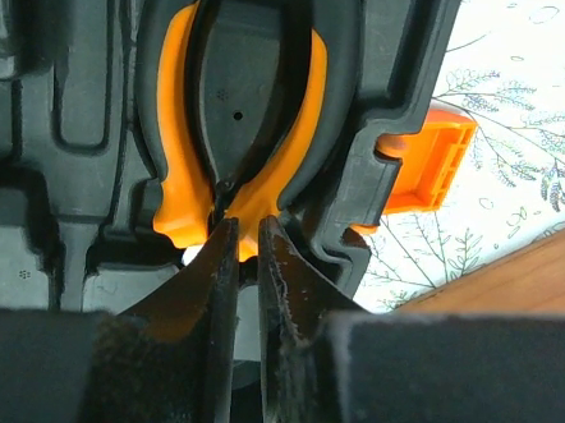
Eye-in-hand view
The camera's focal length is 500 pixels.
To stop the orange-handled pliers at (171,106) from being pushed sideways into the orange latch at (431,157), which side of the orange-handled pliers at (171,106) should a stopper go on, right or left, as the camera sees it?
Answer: Right.
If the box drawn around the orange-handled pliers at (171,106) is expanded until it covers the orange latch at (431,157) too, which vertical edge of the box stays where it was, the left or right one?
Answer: Left.
